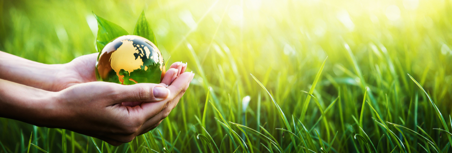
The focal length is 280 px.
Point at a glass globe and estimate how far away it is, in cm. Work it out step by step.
Position in the image: (130, 61)
Edge pixels: (96, 62), (164, 62)
Size in pixels = 164 - 96 = 68 px
Actual size ≈ 7.7 cm
Depth = focal length * actual size / size in pixels = 280 * 7.7 / 68 = 31.7 cm
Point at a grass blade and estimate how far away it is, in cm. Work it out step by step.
Position in the image: (312, 90)
Edge pixels: (301, 119), (327, 56)
Size in pixels = sqrt((327 - 301)^2 + (119 - 56)^2) = 68 px
Actual size ≈ 9.7 cm
Depth = focal length * actual size / size in pixels = 280 * 9.7 / 68 = 39.9 cm
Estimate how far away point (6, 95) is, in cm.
30.3
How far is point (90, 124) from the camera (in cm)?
32.6
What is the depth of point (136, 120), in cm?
31.8
